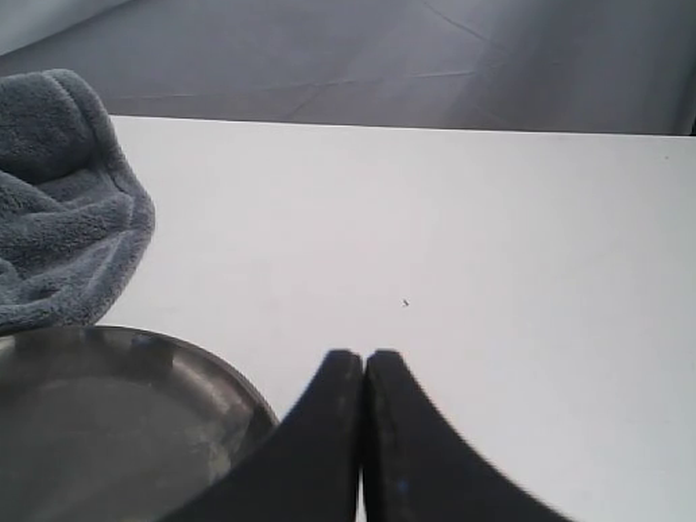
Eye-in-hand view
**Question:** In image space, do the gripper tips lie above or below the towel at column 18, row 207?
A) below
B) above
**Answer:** A) below

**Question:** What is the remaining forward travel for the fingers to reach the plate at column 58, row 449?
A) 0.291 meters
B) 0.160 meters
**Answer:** B) 0.160 meters

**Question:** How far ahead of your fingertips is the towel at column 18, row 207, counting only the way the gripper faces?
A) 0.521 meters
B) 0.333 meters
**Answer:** B) 0.333 meters

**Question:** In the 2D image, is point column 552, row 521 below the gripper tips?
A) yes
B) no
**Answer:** A) yes

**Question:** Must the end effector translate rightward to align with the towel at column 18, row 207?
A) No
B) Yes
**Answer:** A) No

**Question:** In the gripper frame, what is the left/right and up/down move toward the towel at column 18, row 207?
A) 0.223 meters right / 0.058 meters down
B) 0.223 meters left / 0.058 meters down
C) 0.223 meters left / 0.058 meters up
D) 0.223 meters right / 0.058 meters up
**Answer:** B) 0.223 meters left / 0.058 meters down

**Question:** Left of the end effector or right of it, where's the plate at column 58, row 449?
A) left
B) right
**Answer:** A) left

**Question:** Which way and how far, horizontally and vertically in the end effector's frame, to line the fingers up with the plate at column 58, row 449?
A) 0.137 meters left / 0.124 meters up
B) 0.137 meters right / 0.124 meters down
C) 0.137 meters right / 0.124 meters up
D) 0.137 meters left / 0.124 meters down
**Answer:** D) 0.137 meters left / 0.124 meters down

